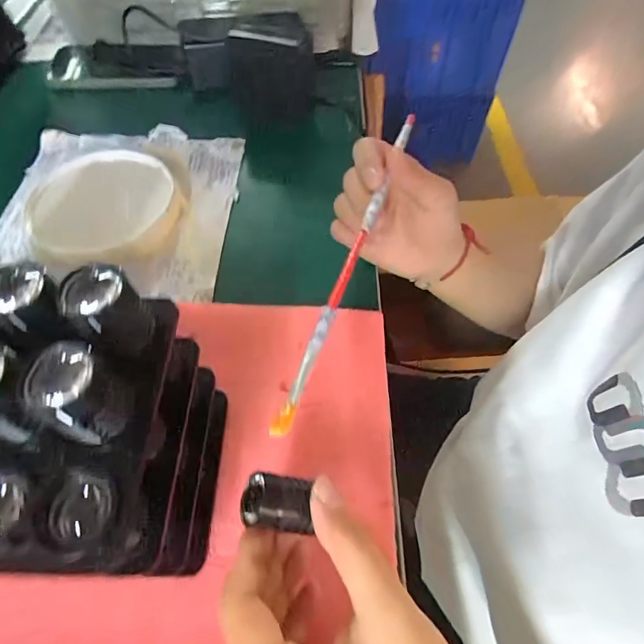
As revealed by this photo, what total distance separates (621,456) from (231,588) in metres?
0.204

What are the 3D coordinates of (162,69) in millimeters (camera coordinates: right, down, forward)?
(-168, -267, 438)

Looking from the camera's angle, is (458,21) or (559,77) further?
(559,77)

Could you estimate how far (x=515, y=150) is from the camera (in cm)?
178.5

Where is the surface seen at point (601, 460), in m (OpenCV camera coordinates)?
(0.155, 0.077, 0.229)

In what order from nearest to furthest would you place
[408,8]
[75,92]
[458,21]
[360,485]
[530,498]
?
[360,485] < [530,498] < [75,92] < [408,8] < [458,21]

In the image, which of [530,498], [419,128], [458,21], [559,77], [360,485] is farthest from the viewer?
[559,77]

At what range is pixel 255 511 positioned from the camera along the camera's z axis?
174 millimetres

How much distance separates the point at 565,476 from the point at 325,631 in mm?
160

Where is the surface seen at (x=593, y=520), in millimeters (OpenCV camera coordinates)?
(144, 105, 219)

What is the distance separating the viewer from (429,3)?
1.126 m

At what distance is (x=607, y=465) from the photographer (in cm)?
22.6

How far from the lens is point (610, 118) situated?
6.104 ft

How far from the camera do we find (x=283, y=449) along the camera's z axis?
24.5cm

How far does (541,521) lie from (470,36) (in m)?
1.482

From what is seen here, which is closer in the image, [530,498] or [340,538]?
[340,538]

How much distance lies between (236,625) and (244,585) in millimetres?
13

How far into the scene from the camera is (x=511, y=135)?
173.9cm

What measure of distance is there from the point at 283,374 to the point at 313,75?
0.374m

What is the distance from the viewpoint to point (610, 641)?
19.3cm

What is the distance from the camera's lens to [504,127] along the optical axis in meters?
1.696

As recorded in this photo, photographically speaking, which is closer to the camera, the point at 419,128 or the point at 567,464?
the point at 567,464

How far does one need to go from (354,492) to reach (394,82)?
129.9cm
